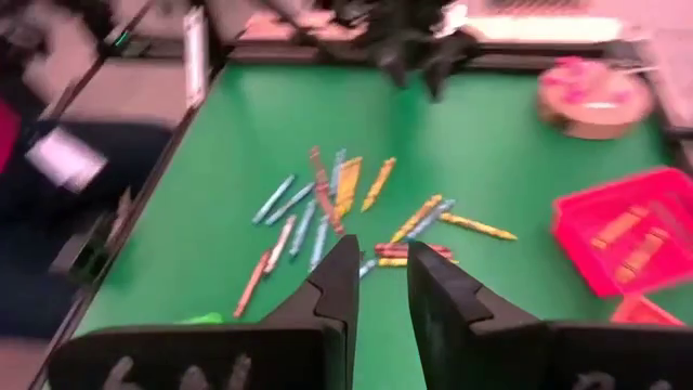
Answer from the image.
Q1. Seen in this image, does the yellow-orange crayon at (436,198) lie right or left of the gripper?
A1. Right

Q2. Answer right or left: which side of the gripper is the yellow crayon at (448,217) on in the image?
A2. Right

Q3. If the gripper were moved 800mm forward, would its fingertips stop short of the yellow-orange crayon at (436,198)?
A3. No

